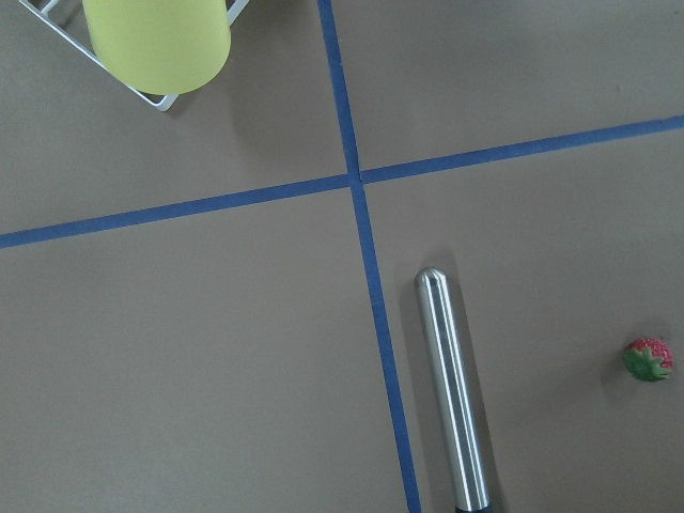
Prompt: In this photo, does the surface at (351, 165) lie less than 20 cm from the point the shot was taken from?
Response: Nope.

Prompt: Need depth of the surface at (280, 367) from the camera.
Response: About 36.4 cm.

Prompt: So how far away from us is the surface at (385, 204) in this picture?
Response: About 36.4 cm.

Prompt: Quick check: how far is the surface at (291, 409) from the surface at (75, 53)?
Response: About 30.0 cm.

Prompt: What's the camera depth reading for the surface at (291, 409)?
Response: About 36.5 cm.

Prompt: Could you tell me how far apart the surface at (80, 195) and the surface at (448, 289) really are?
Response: About 27.2 cm.

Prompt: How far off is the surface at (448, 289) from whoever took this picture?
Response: About 35.5 cm.

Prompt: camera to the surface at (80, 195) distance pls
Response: About 35.8 cm.

